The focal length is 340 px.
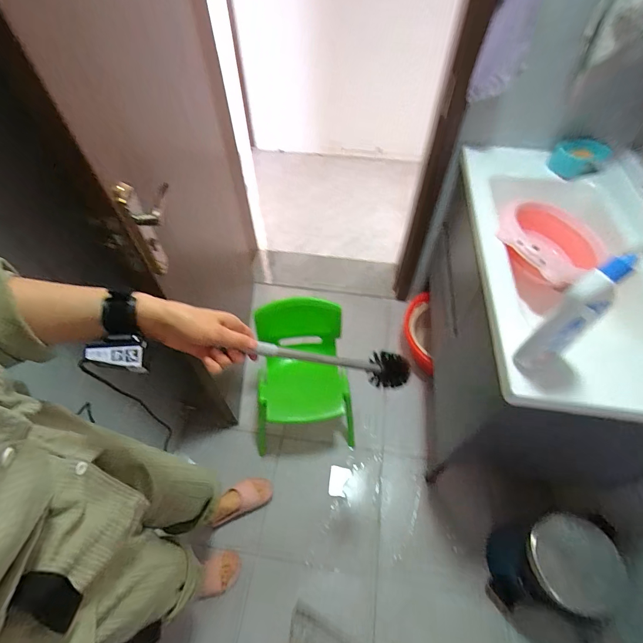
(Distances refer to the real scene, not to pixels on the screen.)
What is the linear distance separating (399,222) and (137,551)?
192.3 centimetres

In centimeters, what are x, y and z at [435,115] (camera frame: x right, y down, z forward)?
(61.9, -111.0, 184.3)

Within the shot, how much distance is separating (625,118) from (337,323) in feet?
3.198

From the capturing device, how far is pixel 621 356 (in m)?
0.764

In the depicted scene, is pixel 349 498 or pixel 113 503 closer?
pixel 113 503

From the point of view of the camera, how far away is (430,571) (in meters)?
1.070

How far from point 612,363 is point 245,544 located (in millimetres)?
1203

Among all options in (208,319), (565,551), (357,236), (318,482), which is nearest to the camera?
(208,319)

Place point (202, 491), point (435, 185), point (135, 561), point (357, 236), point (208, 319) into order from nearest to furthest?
1. point (208, 319)
2. point (135, 561)
3. point (202, 491)
4. point (435, 185)
5. point (357, 236)

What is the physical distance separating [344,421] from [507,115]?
124.9 centimetres

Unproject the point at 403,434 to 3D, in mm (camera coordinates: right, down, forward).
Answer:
(326, 449, 1308)

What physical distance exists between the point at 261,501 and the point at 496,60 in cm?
157.0

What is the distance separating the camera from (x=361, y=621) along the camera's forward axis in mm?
1011

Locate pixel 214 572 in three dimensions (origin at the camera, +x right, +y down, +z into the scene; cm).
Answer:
(-32.2, 76.4, 100.3)

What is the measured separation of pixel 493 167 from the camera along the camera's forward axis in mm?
1002

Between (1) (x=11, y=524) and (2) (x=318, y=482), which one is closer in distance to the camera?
(1) (x=11, y=524)

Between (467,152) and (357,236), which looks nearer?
(467,152)

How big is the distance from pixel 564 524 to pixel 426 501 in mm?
424

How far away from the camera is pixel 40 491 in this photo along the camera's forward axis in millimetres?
304

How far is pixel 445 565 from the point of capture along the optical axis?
107.3 cm

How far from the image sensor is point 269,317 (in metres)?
1.121

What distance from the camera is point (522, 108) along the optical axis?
1.114 m

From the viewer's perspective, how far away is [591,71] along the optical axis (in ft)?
2.935
